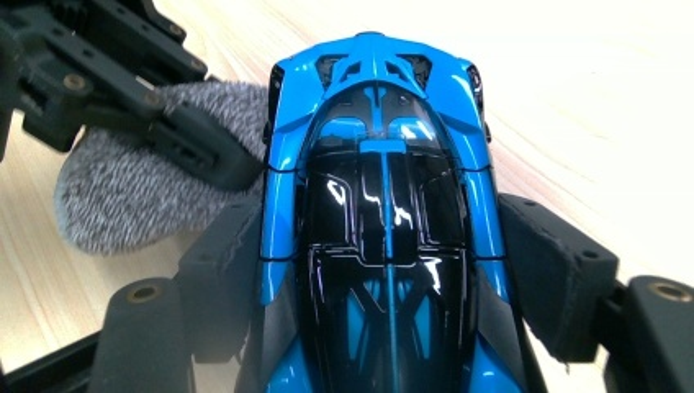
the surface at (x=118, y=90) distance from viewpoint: 11.8 centimeters
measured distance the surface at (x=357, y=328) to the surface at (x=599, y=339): 4.4 centimeters
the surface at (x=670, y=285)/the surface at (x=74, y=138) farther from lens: The surface at (x=74, y=138)
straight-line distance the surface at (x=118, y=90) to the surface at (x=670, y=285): 15.2 centimeters
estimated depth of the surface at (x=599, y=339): 6.4 centimeters
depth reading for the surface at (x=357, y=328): 7.0 centimeters
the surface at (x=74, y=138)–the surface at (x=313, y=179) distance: 10.0 centimeters
